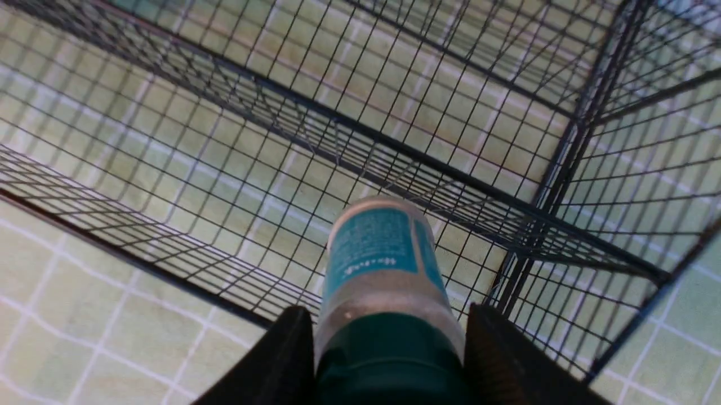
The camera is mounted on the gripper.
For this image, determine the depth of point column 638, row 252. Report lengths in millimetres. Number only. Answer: 314
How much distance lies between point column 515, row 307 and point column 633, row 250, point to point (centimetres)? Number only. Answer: 8.1
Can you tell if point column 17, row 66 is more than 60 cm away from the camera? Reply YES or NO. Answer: NO
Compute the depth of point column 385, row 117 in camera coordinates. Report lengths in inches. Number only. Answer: 12.1
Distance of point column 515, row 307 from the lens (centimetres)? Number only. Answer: 31.0
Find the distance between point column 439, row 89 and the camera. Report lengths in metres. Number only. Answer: 0.309
